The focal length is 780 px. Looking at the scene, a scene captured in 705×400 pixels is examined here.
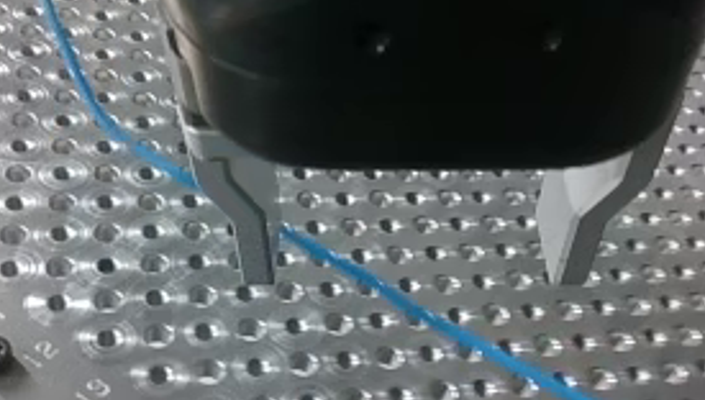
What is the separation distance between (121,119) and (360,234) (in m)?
0.101

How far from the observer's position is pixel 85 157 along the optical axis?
281 mm

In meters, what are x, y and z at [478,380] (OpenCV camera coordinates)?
(0.040, 0.058, 0.248)

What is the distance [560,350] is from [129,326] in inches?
5.60

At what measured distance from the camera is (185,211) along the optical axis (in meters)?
0.272

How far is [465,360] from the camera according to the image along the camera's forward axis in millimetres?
253

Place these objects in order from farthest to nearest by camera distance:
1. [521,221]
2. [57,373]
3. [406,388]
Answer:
[521,221] → [406,388] → [57,373]

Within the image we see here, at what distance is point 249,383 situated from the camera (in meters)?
0.230

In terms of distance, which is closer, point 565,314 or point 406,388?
point 406,388

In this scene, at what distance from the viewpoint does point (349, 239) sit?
0.914 feet

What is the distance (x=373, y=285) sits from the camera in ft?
0.869

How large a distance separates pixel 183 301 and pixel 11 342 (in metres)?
0.050

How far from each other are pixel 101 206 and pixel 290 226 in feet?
0.215

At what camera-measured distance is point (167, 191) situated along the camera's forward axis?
27.7cm

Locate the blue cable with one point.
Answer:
(475, 342)

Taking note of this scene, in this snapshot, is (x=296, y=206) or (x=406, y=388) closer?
(x=406, y=388)

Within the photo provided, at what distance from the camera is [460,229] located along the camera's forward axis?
0.966 ft

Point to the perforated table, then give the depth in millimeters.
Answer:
(698, 316), 288 millimeters

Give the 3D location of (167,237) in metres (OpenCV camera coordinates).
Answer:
(-0.062, 0.013, 0.262)
